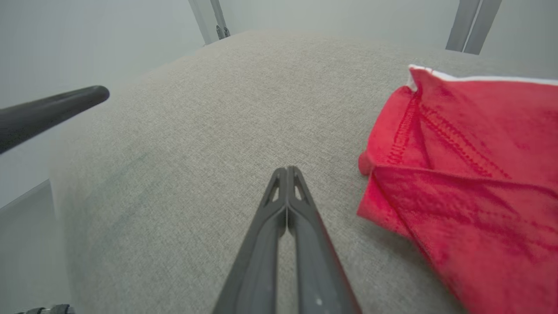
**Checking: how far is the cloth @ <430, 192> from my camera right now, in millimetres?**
The camera is 83 mm from the cloth @ <430, 192>.

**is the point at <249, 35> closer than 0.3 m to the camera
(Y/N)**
N

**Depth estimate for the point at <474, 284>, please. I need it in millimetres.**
It's roughly 67 mm from the lens.

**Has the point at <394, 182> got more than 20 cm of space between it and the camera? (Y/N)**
N

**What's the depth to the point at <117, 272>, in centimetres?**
Around 15 cm.

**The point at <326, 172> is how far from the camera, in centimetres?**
The depth is 16 cm.

